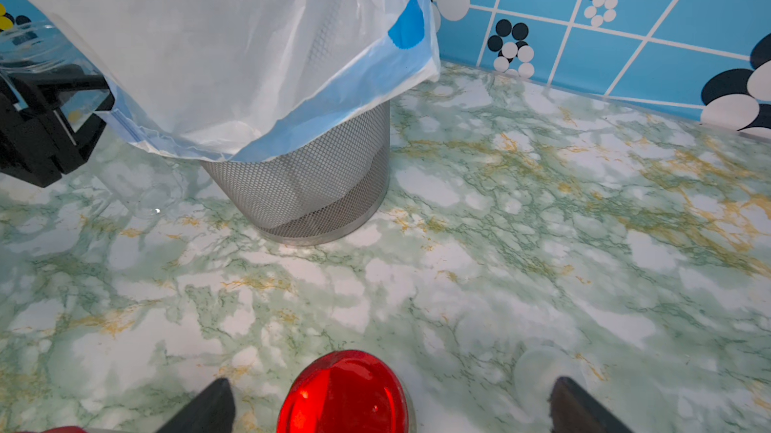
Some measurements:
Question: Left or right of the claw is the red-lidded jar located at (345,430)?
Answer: left

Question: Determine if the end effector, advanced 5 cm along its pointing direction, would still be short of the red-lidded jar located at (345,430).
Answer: nope

